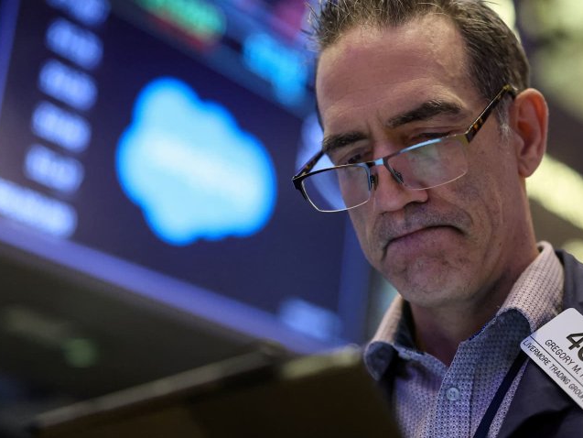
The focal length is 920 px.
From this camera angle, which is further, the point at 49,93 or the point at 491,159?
the point at 49,93

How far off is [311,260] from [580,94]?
4.70 ft

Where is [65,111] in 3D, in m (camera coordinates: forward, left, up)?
(2.73, 0.67, 0.32)

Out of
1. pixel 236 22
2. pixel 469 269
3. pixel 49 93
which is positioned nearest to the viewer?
pixel 469 269

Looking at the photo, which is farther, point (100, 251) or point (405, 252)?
point (100, 251)

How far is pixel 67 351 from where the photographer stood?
3633mm

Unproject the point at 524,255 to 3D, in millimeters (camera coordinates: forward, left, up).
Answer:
(1364, -342, -53)

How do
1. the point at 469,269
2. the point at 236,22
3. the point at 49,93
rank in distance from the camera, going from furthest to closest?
the point at 236,22, the point at 49,93, the point at 469,269

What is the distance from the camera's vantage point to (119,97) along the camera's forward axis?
9.41ft

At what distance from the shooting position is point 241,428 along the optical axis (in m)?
0.94

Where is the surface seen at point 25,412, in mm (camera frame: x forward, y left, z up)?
(4116, 1201, -874)

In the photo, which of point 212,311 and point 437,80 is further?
point 212,311

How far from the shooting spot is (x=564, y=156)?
11.8 feet

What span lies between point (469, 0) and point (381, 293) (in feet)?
7.18

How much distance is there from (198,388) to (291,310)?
2.29m

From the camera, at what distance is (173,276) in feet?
9.50

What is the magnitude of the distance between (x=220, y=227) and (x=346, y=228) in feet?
2.08

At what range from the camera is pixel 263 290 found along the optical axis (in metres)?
3.13

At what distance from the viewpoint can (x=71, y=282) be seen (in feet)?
9.14

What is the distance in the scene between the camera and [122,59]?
9.52ft

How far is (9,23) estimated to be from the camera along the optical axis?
8.60ft

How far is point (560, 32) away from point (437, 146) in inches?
106

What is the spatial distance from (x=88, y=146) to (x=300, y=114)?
2.98 feet
